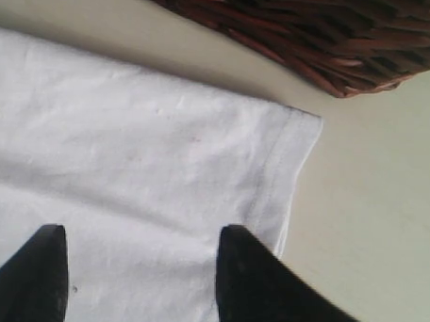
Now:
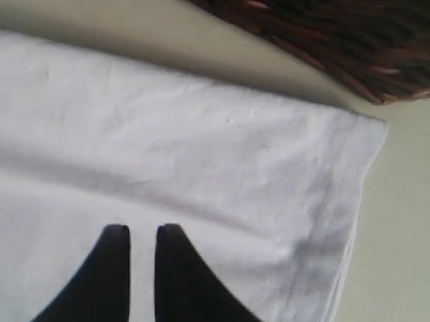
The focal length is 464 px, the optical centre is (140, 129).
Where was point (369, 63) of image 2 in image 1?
[329, 55]
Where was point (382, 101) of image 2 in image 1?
[345, 94]
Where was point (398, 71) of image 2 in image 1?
[360, 62]
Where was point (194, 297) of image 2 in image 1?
on the gripper
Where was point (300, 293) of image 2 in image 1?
hidden
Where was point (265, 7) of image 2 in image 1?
out of view
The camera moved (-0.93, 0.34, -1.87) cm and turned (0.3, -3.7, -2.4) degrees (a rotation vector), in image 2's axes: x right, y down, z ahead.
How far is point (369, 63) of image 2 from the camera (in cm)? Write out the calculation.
In image 1: (329, 55)
Lens distortion: small
With the camera's turn undone = (329, 55) rotated by (-0.3, 3.7, 2.4) degrees = (368, 64)
Shift in x = 368 - 369 = -1 px, too small to triangulate
Depth ≈ 25.3 cm
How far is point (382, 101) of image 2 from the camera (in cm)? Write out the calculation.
In image 1: (345, 94)
Lens distortion: small
With the camera's turn undone = (345, 94) rotated by (-0.3, 3.7, 2.4) degrees = (383, 105)
Shift in y = 105 - 101 = 4 px, too small to triangulate
Depth ≈ 28.2 cm
